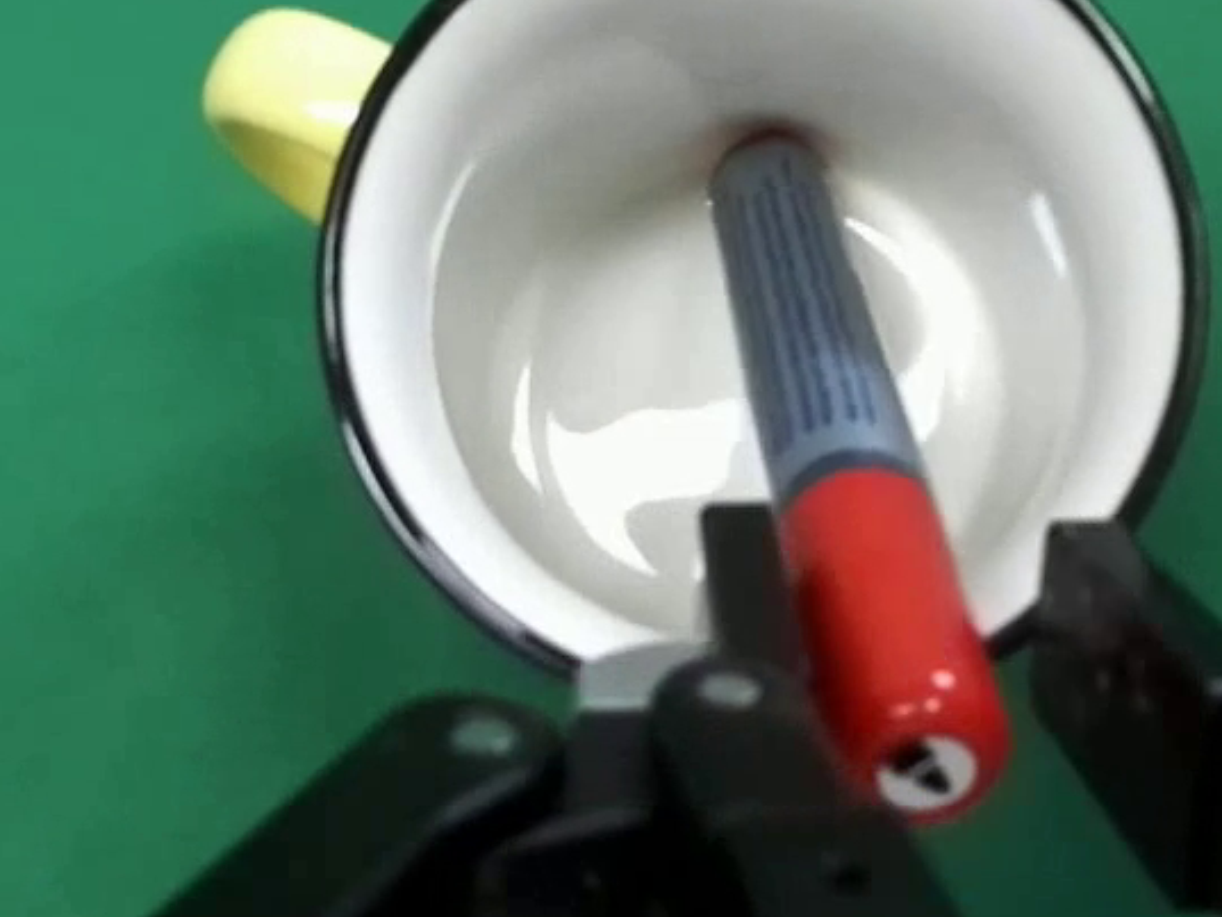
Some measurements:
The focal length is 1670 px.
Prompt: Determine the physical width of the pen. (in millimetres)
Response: approximately 16 mm

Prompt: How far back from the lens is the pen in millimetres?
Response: approximately 171 mm

